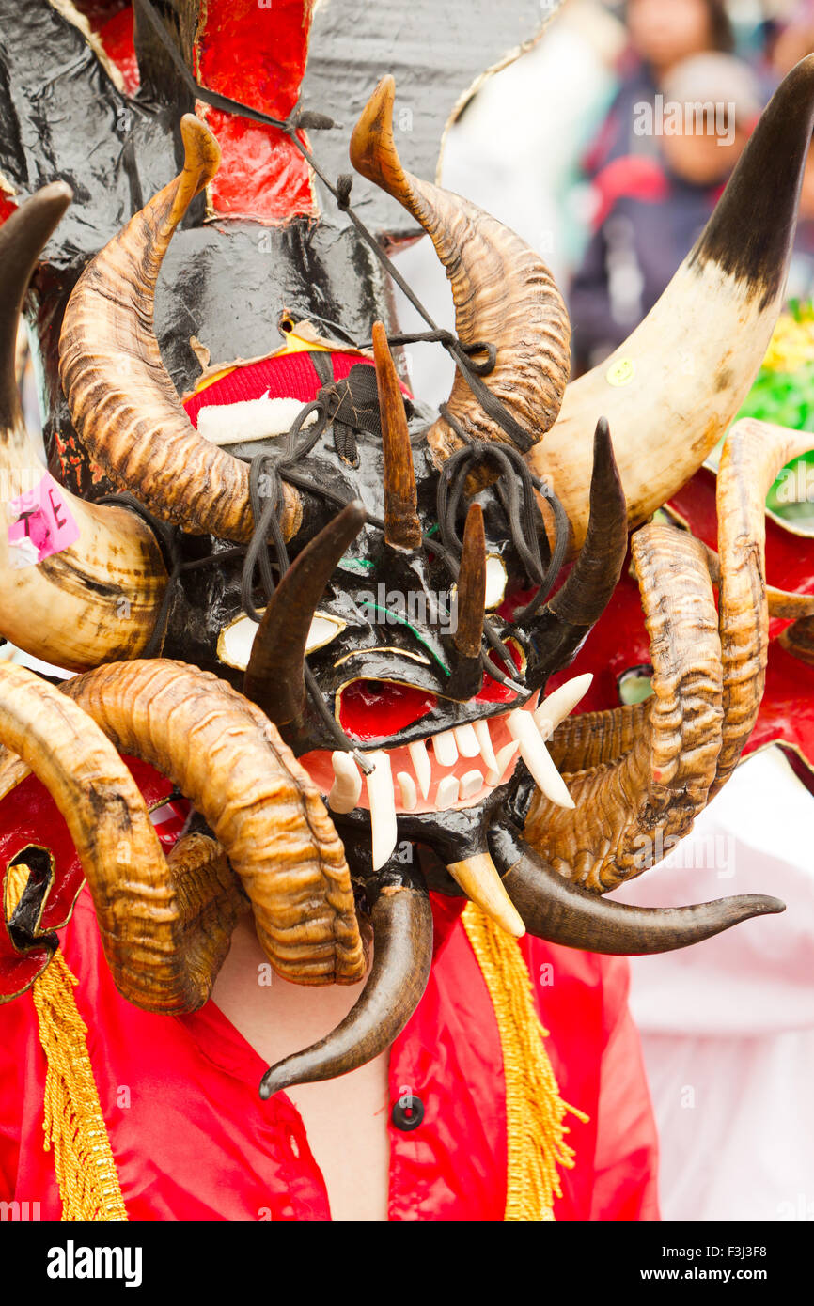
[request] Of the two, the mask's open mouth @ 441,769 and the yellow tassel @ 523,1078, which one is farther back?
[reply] The yellow tassel.
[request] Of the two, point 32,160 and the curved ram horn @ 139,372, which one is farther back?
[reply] Point 32,160.
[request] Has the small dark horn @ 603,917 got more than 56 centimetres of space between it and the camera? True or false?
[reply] True.
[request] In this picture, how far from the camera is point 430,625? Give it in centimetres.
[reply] About 121.5 centimetres.
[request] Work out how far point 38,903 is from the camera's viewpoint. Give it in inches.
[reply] About 50.5 inches.
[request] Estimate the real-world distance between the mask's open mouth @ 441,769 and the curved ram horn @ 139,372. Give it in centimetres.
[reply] About 30.7 centimetres.
